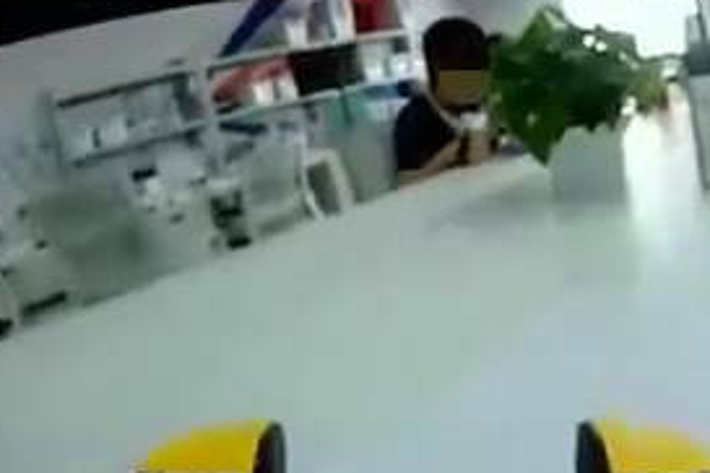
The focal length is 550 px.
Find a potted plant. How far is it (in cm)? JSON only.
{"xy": [568, 79], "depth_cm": 86.9}
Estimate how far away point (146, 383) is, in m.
0.57
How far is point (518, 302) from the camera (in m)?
0.59
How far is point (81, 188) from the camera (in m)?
1.49
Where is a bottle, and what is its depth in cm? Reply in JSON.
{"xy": [700, 66], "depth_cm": 78.2}
